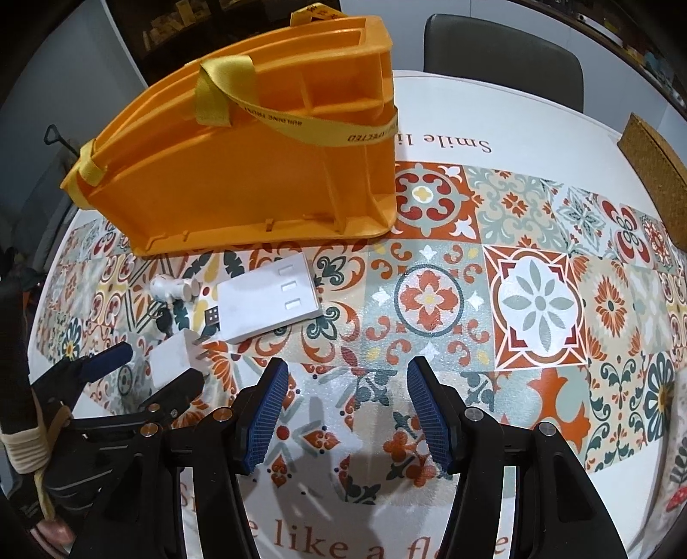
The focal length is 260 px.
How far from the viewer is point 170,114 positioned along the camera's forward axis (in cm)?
9.1

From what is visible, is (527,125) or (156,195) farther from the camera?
(527,125)

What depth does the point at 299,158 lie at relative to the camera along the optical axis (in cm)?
13.7

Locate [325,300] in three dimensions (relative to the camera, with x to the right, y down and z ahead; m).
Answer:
(-0.016, 0.003, 0.191)

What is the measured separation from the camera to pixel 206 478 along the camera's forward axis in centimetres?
5.0

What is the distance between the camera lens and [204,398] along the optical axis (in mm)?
172

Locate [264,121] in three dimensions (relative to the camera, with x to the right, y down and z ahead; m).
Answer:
(-0.037, -0.078, 0.096)

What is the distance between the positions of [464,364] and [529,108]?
1.460 ft

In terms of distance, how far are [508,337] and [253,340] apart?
7.26 inches

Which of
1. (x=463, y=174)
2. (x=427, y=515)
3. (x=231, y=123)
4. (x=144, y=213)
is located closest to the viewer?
(x=231, y=123)

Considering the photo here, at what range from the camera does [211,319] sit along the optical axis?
0.197 m

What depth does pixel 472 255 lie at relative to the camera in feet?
0.620

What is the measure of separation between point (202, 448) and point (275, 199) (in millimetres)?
165

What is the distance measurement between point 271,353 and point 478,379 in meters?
0.144

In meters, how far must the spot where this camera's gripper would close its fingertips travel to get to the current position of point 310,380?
0.051

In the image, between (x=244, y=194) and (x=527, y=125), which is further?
(x=527, y=125)

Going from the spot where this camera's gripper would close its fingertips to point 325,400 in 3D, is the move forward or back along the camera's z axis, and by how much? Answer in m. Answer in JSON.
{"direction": "forward", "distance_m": 0.033}

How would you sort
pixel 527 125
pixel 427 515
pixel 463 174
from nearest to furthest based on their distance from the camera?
pixel 427 515
pixel 463 174
pixel 527 125

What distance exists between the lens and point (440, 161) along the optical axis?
0.772 feet

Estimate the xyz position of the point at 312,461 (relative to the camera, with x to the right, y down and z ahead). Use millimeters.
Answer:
(-22, 107, 147)

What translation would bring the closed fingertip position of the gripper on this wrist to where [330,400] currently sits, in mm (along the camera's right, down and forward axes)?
(-12, 31, 33)

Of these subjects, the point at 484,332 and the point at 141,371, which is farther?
the point at 141,371

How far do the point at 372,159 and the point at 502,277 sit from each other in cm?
12.9

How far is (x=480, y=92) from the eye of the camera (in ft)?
0.998

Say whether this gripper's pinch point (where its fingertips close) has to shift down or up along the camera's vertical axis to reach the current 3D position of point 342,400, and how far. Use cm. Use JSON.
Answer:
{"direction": "down", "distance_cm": 3.0}

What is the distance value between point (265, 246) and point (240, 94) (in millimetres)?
146

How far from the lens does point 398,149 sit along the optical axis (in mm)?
249
